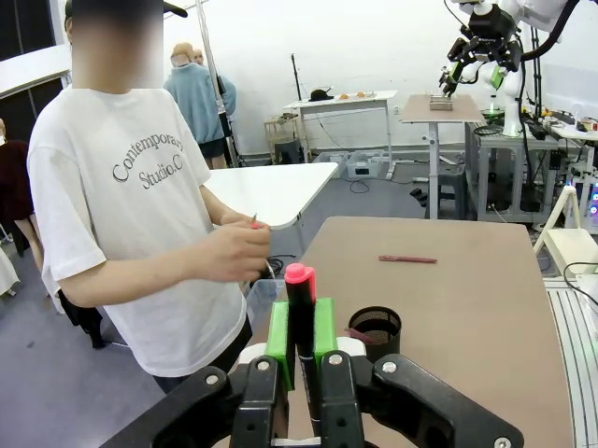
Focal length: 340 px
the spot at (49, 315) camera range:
2.36m
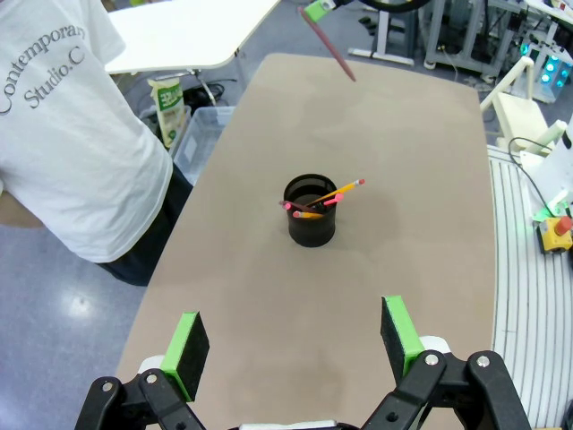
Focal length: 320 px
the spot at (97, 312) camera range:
1.49m
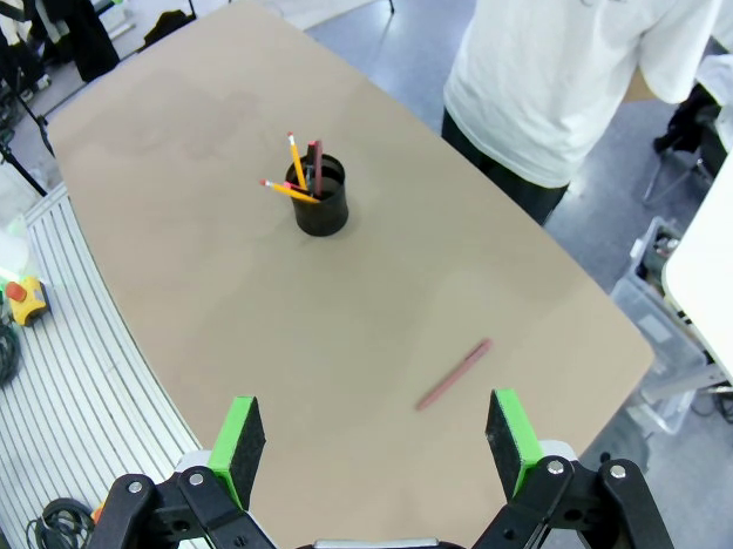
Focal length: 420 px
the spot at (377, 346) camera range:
0.58m
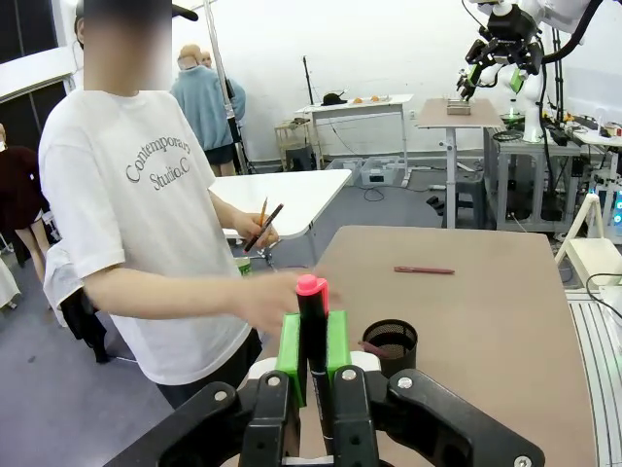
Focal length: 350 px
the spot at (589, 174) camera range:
2.01m
